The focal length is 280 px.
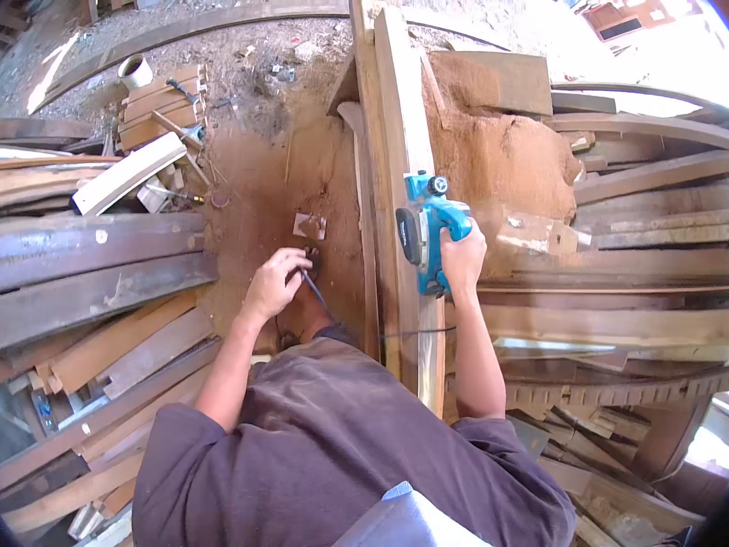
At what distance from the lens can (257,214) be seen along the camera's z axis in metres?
1.268

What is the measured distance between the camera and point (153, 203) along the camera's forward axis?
94.7cm

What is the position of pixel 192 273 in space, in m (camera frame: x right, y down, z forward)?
(-0.719, 0.005, 1.020)

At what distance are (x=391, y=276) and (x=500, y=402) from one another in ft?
1.426

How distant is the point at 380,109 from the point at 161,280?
949 millimetres

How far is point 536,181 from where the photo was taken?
916 mm

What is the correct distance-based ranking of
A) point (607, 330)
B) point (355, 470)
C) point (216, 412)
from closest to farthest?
1. point (355, 470)
2. point (216, 412)
3. point (607, 330)

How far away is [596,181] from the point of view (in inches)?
38.08

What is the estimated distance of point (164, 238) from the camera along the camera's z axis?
0.905 metres

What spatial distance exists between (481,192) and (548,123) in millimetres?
558

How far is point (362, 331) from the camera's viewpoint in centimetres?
135.4

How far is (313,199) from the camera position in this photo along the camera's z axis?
1315 mm

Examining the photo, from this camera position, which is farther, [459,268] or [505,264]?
[505,264]

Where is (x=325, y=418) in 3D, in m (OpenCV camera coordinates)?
(-0.046, 0.175, 0.305)

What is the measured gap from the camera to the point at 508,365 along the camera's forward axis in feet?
3.884

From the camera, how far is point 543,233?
36.55 inches

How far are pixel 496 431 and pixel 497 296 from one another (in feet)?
2.792

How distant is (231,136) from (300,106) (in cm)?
37.6

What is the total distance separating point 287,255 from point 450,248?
0.303 metres

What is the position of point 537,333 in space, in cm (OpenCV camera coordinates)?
(69.0, 24.4, 94.9)

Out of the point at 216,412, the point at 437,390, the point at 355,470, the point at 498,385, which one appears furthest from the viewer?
the point at 437,390

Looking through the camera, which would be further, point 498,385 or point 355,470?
point 498,385

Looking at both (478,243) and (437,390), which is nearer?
(478,243)
